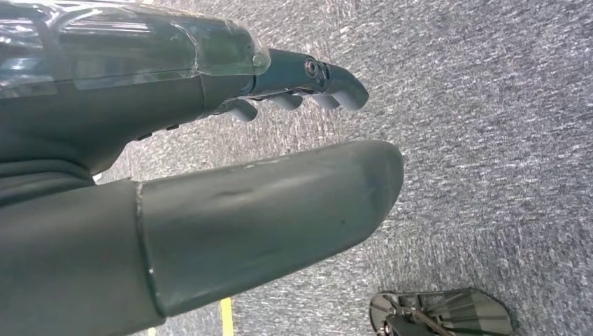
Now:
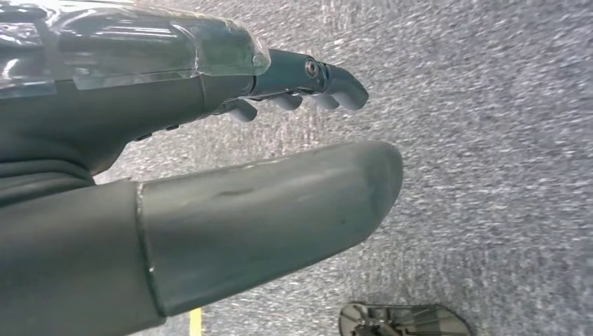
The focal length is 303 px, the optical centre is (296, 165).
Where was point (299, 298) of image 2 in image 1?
[327, 292]
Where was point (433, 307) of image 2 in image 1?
[467, 291]
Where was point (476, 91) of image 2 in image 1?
[493, 61]
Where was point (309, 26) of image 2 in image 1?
[313, 18]
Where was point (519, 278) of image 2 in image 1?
[559, 254]
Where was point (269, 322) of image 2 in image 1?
[299, 318]
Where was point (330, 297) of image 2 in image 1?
[358, 288]
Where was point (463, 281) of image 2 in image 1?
[497, 262]
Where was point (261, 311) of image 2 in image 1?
[290, 307]
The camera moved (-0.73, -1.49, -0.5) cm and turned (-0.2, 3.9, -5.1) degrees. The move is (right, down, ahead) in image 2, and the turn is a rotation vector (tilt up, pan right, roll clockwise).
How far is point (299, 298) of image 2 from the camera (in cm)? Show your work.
Match in image 1: (327, 292)
Lens distortion: small
Without the rotation = (327, 292) rotated by (0.2, -3.9, 5.1) degrees = (295, 292)
Shift in y = 292 - 298 = -6 px, too small to triangulate
Depth ≈ 60.6 cm
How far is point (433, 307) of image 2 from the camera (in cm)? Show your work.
Match in image 1: (467, 291)
Lens distortion: small
Without the rotation = (467, 291) rotated by (0.2, -3.9, 5.1) degrees = (429, 299)
Shift in y = 299 - 307 = -8 px, too small to triangulate
Depth ≈ 47.8 cm
